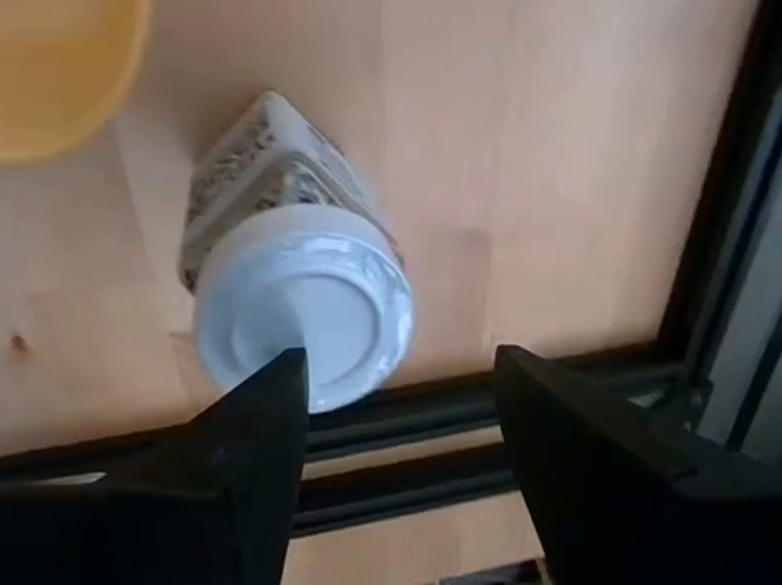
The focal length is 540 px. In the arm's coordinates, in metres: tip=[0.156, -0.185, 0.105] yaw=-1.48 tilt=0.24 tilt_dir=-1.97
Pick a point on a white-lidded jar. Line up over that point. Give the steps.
White-lidded jar: pixel (290, 270)
Going straight down, the gripper lands at: (377, 339)
Error right in the image ≈ -0.018 m
Error up in the image ≈ 0.019 m
Image right, in the arm's axes = (cos(yaw), sin(yaw)) = (cos(-1.48), sin(-1.48)) = (0.091, -0.996)
Image up, in the arm's axes = (-sin(yaw), cos(yaw)) = (0.996, 0.091)
Move = error right × image right + error up × image up = -0.018 × (0.091, -0.996) + 0.019 × (0.996, 0.091) = (0.017, 0.020) m
New position = tip + move = (0.156, -0.185) + (0.017, 0.020) = (0.173, -0.165) m
Length of the move = √(0.017² + 0.020²) = 0.026 m
Lined up to begin with (within 0.02 m)? 0.026 ≥ 0.02, so no
